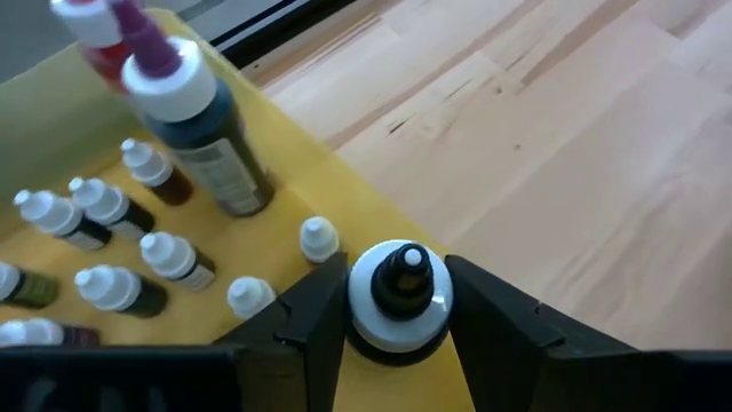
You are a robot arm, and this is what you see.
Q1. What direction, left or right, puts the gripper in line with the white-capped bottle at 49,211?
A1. Left.

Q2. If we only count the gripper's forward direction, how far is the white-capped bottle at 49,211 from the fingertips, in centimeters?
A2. About 6.2 centimeters.

